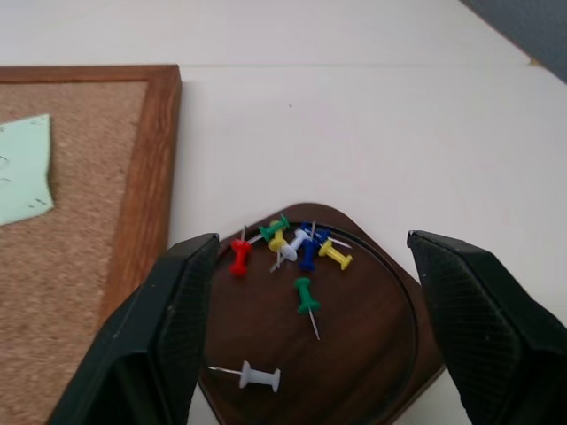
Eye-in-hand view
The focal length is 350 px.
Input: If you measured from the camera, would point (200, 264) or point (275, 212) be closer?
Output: Point (200, 264).
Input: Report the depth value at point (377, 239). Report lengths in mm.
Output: 170 mm.
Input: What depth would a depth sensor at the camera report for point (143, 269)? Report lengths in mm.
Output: 135 mm.
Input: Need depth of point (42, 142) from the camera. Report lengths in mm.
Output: 185 mm.
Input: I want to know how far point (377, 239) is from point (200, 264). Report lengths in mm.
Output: 111 mm.
